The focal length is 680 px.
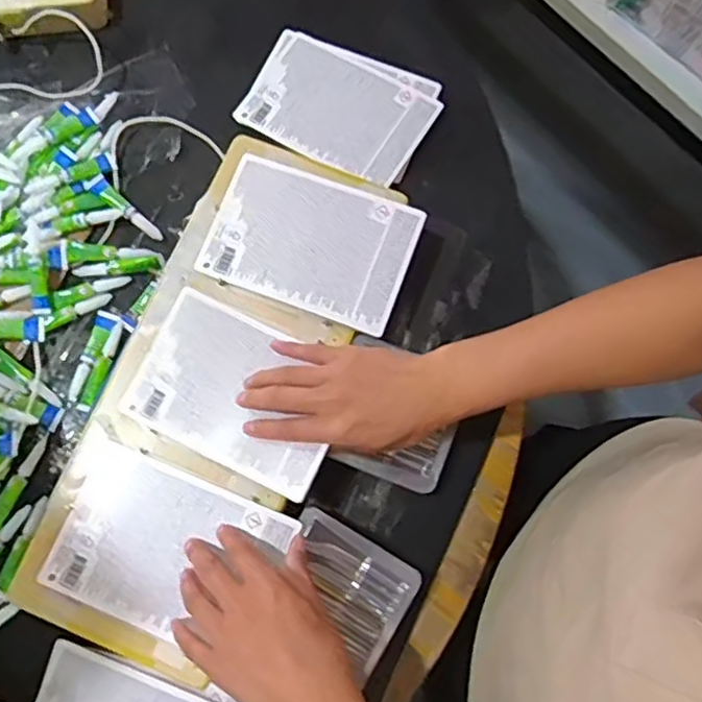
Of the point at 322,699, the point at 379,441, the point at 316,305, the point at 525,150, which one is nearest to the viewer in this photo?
the point at 322,699

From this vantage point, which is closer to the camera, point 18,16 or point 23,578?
point 23,578

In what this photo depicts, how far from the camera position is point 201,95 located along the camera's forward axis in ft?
2.118

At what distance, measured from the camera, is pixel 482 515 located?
575mm

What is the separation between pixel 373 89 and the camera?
2.117 ft

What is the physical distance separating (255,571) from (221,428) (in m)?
0.122

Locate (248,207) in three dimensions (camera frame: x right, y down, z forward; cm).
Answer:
(-8.8, -12.4, 57.6)

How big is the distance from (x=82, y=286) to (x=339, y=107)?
0.951ft

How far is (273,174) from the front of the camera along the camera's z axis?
0.583 metres

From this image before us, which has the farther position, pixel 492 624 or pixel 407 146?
pixel 407 146

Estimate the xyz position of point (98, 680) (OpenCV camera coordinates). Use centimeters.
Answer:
(-19.5, 25.4, 52.4)

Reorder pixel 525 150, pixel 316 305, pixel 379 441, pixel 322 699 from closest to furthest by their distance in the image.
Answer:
1. pixel 322 699
2. pixel 379 441
3. pixel 316 305
4. pixel 525 150

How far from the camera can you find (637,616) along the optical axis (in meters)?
0.305

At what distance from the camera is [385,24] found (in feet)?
2.200

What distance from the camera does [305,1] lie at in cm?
65.5

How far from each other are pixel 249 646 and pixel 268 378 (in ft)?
0.609

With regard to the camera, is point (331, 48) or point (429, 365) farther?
point (331, 48)

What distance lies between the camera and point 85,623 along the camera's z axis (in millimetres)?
500

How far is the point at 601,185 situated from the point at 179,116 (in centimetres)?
107.8

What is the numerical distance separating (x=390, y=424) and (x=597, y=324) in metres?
0.156

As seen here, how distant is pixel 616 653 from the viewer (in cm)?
30.7

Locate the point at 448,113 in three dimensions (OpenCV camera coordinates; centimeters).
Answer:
(9.2, -22.5, 63.8)

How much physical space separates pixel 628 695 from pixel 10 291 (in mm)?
539
